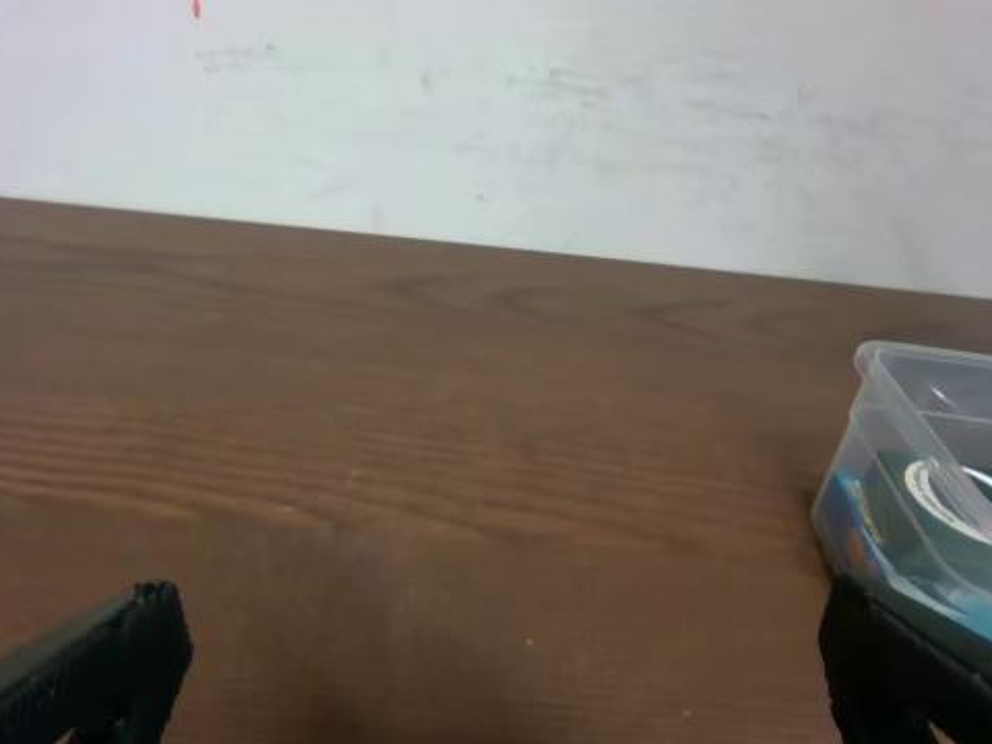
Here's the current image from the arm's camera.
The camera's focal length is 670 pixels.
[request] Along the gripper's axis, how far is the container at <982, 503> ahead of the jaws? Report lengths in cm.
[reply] 12.3
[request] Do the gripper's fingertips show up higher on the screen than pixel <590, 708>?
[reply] Yes
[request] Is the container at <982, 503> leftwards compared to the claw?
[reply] No
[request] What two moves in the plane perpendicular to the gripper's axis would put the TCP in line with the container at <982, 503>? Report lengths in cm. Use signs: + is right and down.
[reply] (17.7, 7.4)
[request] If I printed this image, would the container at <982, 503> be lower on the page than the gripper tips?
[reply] No
